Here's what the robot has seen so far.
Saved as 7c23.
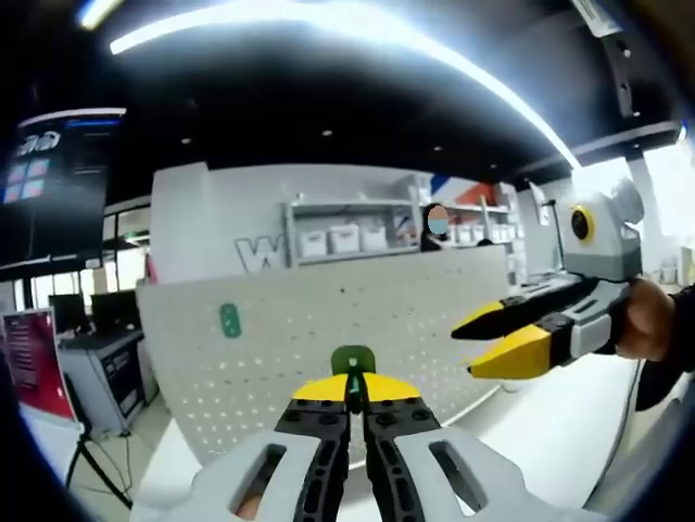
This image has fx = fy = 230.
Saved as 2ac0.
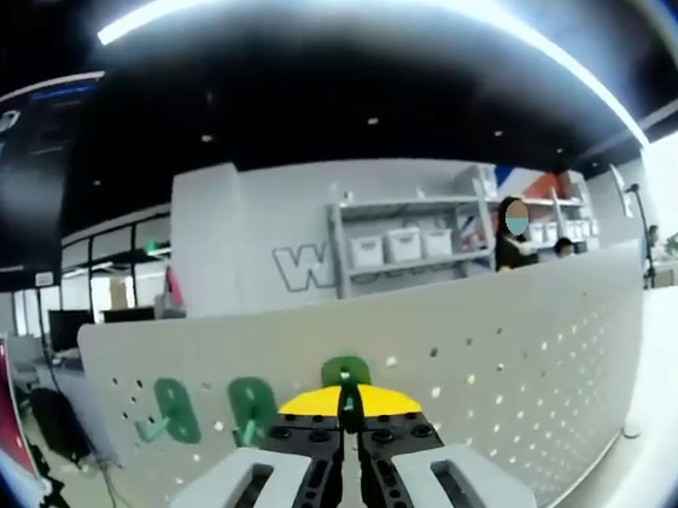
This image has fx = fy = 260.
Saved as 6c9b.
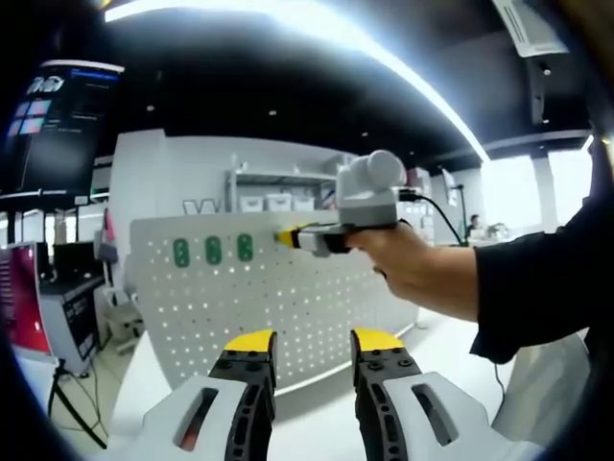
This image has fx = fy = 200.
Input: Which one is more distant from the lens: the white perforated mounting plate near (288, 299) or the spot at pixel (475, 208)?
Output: spot at pixel (475, 208)
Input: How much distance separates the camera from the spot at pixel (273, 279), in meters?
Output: 0.34
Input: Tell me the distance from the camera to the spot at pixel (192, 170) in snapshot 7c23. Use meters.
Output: 2.15
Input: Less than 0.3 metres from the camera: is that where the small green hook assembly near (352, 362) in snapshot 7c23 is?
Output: yes
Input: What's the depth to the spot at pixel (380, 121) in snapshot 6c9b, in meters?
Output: 2.73
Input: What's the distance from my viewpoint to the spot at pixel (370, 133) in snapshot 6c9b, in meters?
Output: 3.06
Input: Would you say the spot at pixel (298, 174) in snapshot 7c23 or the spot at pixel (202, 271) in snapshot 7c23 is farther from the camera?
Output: spot at pixel (298, 174) in snapshot 7c23
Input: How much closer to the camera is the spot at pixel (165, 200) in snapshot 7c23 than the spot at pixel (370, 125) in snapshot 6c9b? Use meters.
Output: 0.82
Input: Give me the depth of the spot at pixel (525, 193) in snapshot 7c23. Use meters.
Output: 4.03
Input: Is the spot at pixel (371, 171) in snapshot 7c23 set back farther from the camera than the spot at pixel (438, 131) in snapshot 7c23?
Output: yes
